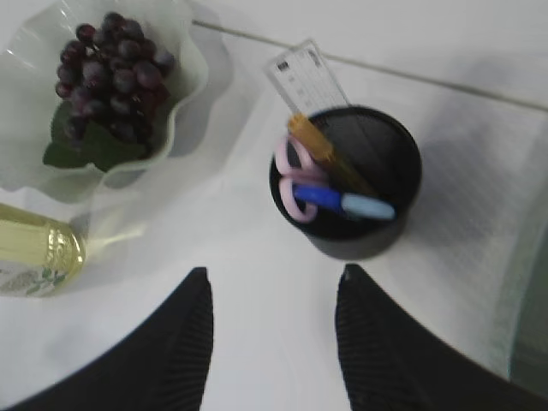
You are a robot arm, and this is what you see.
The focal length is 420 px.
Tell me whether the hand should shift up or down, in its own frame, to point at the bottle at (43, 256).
Move down.
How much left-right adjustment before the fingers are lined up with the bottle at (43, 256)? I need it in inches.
Just about 6.9 inches left.
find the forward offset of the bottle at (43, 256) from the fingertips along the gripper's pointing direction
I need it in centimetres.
I'd say 18.4 centimetres.
